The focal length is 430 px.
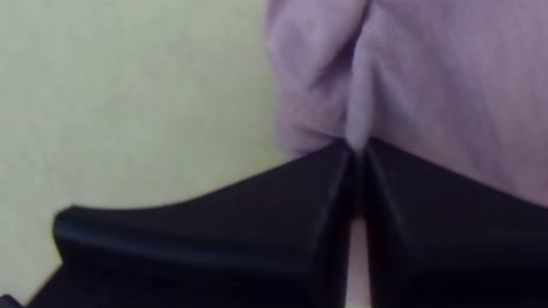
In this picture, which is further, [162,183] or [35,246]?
[35,246]

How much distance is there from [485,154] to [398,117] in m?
0.032

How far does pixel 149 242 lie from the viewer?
0.145 feet

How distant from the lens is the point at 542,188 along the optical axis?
12.4cm

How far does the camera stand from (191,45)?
0.136 metres

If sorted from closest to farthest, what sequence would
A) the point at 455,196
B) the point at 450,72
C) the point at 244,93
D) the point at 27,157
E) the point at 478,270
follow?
the point at 478,270, the point at 455,196, the point at 450,72, the point at 244,93, the point at 27,157

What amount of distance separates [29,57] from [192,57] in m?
0.077

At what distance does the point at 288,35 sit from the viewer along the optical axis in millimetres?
124

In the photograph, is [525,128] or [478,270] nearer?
[478,270]

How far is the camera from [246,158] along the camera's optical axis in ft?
0.476

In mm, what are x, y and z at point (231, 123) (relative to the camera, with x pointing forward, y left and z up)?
(142, 14, 10)

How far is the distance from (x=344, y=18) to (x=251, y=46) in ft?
0.105

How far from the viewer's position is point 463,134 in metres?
0.122

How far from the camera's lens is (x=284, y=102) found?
0.133m

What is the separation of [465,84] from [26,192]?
0.617 feet

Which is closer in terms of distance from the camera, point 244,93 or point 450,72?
point 450,72

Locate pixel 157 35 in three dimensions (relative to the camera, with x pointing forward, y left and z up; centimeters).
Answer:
(13.8, 4.0, 3.7)

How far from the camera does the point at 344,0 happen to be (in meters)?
0.113

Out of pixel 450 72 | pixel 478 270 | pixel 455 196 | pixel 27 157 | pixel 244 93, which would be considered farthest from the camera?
pixel 27 157

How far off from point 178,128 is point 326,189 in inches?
3.43

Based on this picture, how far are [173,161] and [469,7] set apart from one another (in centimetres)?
11.0

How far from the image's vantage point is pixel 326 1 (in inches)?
4.54

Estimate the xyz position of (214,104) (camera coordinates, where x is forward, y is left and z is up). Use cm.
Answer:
(14.1, 2.0, 1.5)
